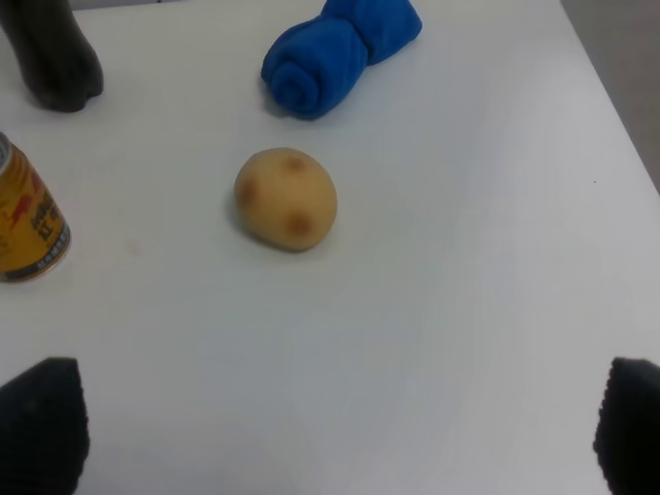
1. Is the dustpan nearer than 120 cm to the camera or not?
not in frame
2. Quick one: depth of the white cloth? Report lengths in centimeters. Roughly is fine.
not in the image
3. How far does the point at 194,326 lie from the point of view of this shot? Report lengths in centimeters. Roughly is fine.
approximately 41 cm
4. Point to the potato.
287,199
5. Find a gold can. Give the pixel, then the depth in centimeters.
26,222, 39 cm
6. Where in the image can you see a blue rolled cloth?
335,51
